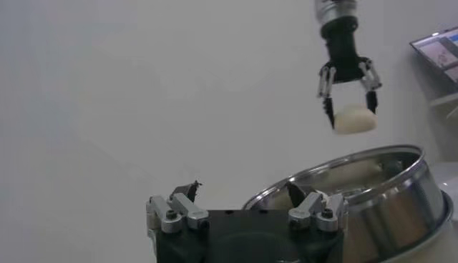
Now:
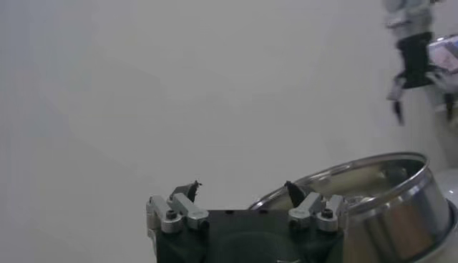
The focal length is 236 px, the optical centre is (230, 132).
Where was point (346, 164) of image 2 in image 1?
[345, 157]
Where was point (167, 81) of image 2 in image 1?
[165, 77]
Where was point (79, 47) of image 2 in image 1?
[75, 45]
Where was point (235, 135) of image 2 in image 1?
[233, 131]
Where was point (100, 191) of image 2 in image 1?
[100, 189]
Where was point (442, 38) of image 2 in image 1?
[437, 33]
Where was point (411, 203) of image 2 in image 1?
[406, 193]
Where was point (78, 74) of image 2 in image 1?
[75, 72]
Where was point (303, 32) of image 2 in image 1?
[300, 27]
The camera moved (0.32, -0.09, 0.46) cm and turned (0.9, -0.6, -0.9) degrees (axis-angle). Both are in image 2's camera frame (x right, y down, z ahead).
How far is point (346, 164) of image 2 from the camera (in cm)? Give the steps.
Match in image 1: (345, 157)
Lens distortion: small
Without the rotation = (345, 157) rotated by (-0.9, 0.6, 0.9) degrees = (348, 163)
Disparity in x = 348 - 346 = 2 px, too small to triangulate
Depth by eye ≈ 45.6 cm
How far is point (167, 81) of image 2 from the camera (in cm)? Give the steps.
Match in image 1: (165, 77)
Lens distortion: small
Without the rotation = (165, 77) rotated by (-0.9, 0.6, 0.9) degrees = (169, 80)
Disparity in x = 169 - 167 = 2 px, too small to triangulate
Depth by eye ≈ 73.6 cm
